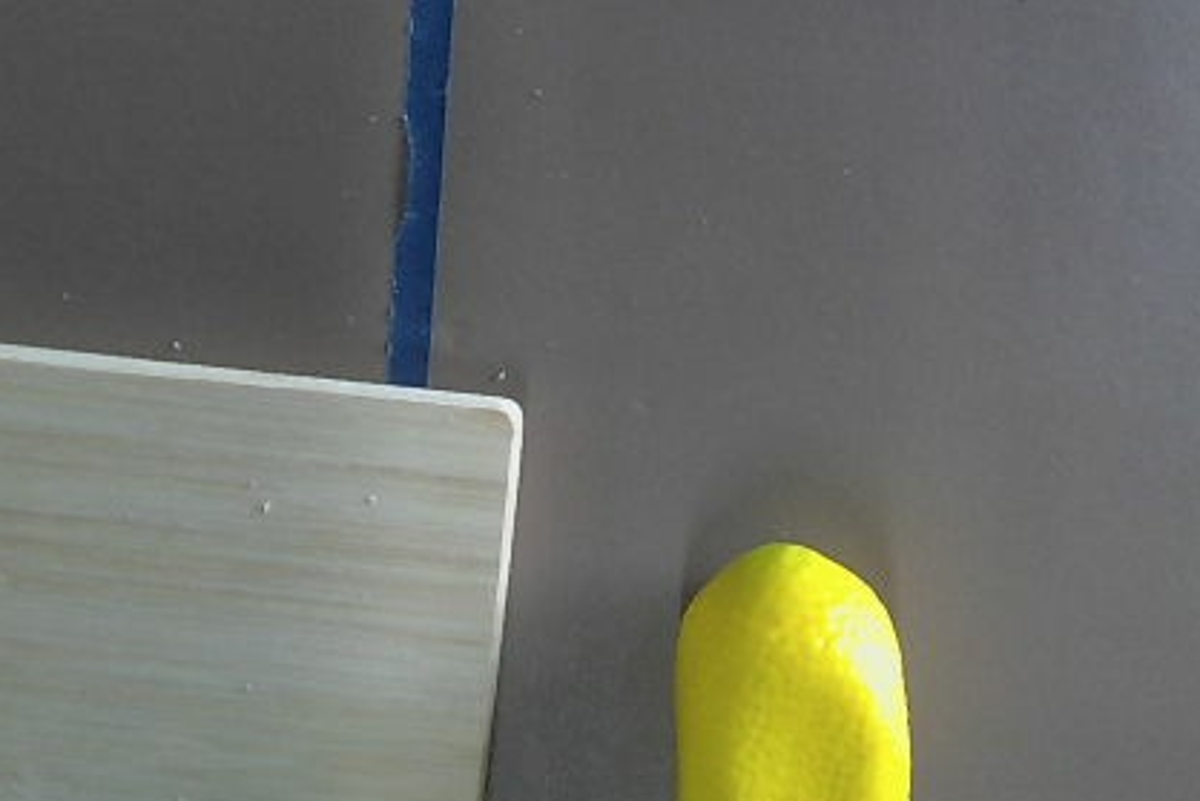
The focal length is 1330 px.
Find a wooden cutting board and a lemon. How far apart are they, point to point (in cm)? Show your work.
Wooden cutting board: at (133, 647), depth: about 31.3 cm
Lemon: at (793, 745), depth: about 28.5 cm
Difference in the image plane: about 15.4 cm
Depth difference = 31.3 - 28.5 = 2.8 cm
Distance = sqrt(difference in the image plane^2 + depth difference^2) = sqrt(15.4^2 + 2.8^2) = 15.7 cm
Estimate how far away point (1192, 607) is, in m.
0.332
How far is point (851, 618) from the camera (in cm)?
29.4
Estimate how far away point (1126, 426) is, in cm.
33.0
